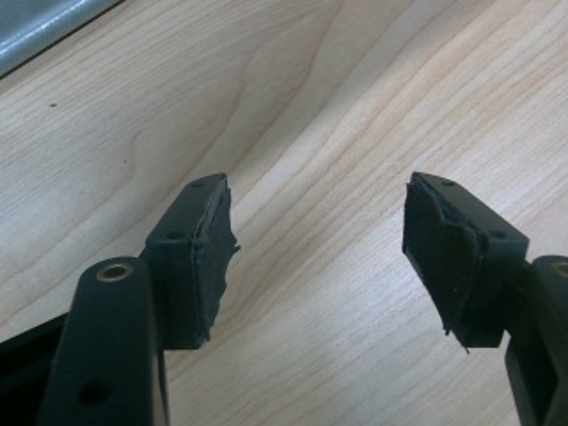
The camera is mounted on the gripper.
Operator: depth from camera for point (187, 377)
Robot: Its depth is about 0.144 metres.
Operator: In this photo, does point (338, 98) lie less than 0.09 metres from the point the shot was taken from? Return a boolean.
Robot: False
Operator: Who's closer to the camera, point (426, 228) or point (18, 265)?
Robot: Point (426, 228) is closer.
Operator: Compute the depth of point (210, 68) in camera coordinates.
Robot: Somewhere near 0.154 metres.
